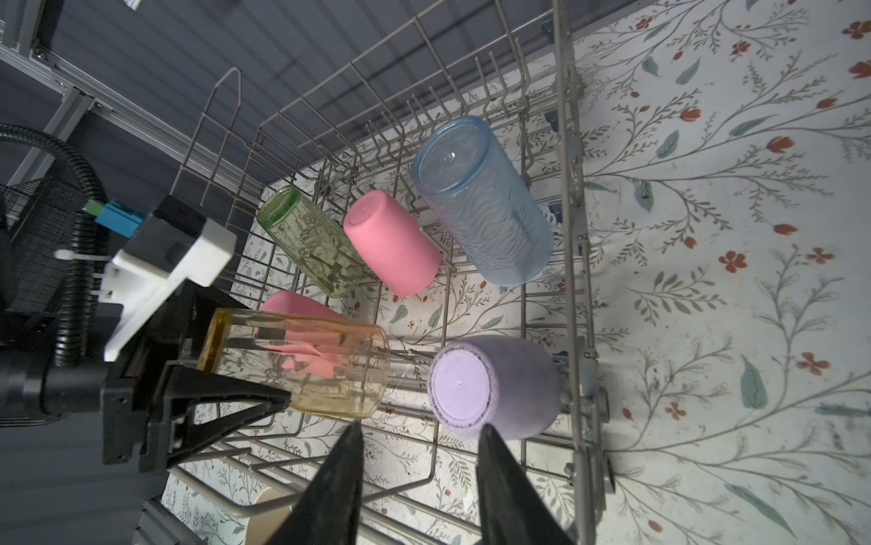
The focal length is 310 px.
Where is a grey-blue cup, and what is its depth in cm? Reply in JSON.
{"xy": [480, 198], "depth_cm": 21.6}
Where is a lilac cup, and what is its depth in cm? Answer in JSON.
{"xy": [495, 382], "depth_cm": 18.2}
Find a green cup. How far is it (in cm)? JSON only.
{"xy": [306, 241], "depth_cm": 37.7}
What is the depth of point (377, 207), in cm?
31.2
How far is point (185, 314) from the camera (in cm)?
22.4
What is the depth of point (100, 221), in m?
0.169
